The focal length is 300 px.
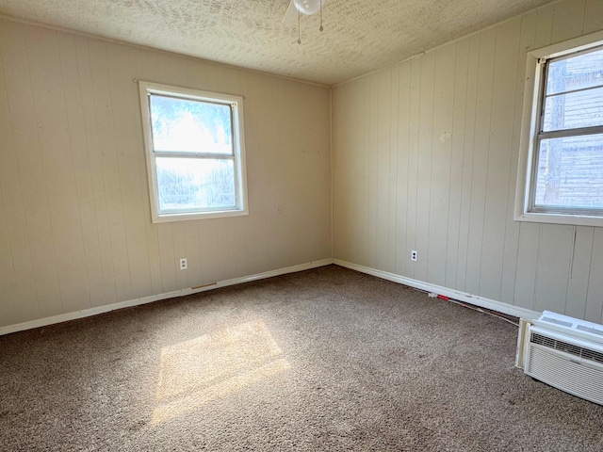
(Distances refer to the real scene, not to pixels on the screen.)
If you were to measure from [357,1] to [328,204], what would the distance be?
2.62 m

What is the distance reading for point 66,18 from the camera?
7.84 feet

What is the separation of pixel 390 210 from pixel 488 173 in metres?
1.14

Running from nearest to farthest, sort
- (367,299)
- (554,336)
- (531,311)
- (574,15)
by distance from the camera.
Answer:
(554,336), (574,15), (531,311), (367,299)

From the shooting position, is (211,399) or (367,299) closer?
(211,399)

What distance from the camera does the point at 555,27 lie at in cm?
226

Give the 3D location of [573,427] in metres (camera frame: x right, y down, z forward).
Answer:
(1.33, 0.98, 1.48)

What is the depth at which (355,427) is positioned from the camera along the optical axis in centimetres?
150

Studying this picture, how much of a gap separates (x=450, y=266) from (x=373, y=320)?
110 centimetres

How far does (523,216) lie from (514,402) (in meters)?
1.55

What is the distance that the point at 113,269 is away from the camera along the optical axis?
297 centimetres

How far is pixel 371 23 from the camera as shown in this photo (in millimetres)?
2506

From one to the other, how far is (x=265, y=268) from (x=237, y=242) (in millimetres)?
542

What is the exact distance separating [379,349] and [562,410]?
1012 millimetres

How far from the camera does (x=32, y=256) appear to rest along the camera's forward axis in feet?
8.56

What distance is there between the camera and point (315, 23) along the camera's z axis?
248 centimetres

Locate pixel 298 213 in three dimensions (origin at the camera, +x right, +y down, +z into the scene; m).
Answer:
(-0.05, -0.18, 4.18)

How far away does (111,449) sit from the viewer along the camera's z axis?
140 centimetres

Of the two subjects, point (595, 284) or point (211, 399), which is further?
point (595, 284)

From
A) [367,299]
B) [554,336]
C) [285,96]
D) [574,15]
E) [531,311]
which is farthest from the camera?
[285,96]

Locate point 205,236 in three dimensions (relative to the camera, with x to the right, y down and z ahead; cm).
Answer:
(-110, 12, 347)

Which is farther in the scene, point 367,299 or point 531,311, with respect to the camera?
point 367,299

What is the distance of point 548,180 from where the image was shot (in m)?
2.46
